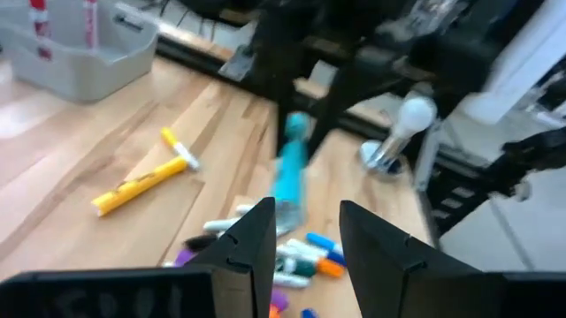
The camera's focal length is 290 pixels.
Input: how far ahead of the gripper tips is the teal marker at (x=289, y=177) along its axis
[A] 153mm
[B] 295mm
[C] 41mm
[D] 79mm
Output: [C]
